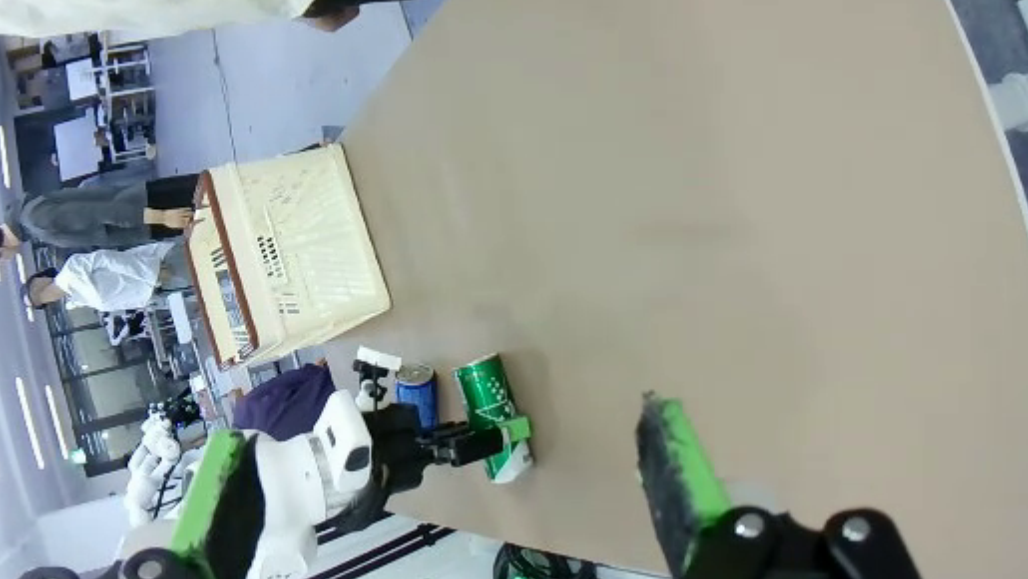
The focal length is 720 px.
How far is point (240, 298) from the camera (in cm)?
92.1
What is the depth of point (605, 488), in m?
0.66
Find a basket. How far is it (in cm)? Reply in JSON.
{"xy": [290, 252], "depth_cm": 96.2}
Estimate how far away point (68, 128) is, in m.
6.49
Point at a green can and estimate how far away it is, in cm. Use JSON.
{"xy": [490, 390], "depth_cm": 74.9}
